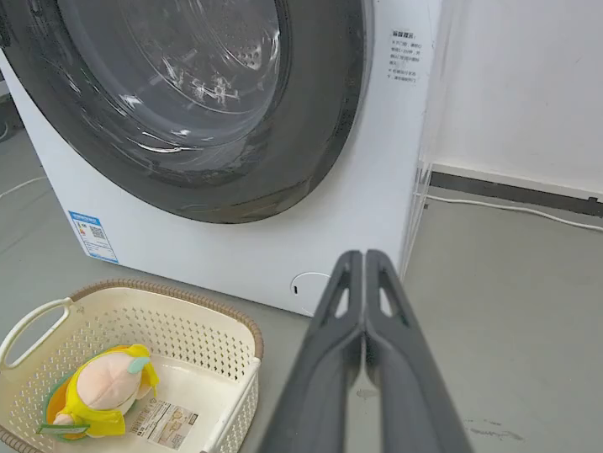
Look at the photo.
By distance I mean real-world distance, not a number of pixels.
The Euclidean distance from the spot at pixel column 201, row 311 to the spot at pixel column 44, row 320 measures 351 millimetres.
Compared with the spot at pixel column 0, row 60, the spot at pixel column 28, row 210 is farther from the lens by 432 millimetres.
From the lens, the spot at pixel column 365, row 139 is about 467 millimetres away.
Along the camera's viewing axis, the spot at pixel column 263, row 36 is 475 millimetres out.
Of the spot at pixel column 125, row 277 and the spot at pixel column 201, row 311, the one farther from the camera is the spot at pixel column 125, row 277.
